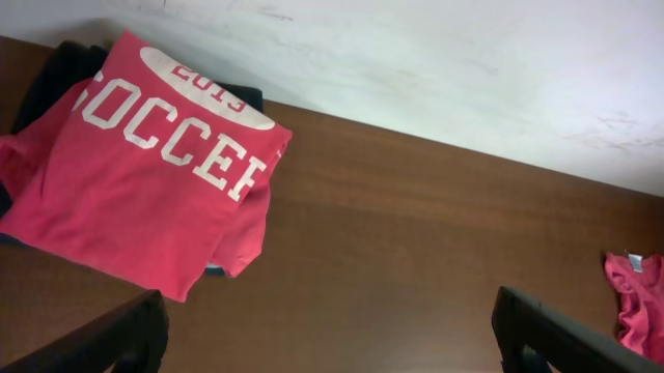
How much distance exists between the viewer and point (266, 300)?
0.437 m

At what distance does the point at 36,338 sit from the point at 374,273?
1.315ft

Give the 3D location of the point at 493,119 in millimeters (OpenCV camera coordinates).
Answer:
(257, -109, 539)

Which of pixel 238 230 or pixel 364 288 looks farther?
pixel 364 288

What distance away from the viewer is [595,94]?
461 millimetres

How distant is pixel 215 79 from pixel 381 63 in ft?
0.751

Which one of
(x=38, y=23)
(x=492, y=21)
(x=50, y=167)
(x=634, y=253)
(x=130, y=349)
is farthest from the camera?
(x=634, y=253)

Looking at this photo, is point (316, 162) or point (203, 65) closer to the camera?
point (203, 65)

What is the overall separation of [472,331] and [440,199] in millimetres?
221

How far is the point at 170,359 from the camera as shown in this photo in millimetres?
381

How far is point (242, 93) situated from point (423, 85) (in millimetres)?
253

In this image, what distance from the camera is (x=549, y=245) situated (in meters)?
0.666

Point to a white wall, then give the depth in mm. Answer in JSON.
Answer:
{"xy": [467, 73], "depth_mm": 431}

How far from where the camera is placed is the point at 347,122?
22.09 inches

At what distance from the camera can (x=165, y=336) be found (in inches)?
3.79

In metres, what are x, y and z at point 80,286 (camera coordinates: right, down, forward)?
(-0.279, 0.110, 0.367)

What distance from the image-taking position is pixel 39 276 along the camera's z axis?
1.171ft

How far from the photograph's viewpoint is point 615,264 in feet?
2.319
